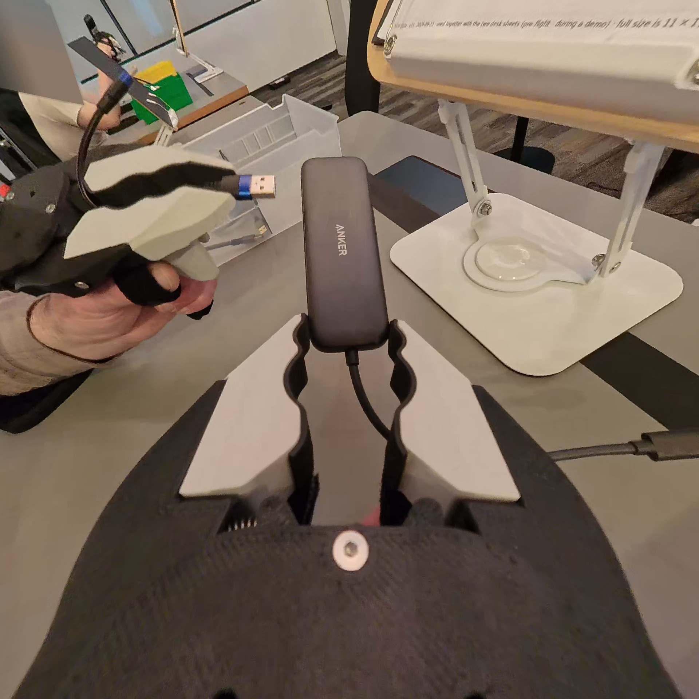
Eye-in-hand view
depth from camera for the dark grey USB hub @ (344, 249)
A) 155 mm
B) 241 mm
C) 376 mm
A

Could you work out the distance between the spot at pixel (330, 197) and the dark grey USB hub @ (344, 249)?
A) 67 mm
B) 36 mm
C) 125 mm
B

For this photo, is the spot at pixel (34, 421) or the spot at pixel (141, 19) closer to the camera?
A) the spot at pixel (141, 19)
B) the spot at pixel (34, 421)
B

How far from the camera would you say the spot at pixel (484, 248) is?
A) 537 mm
B) 307 mm
C) 175 mm
B

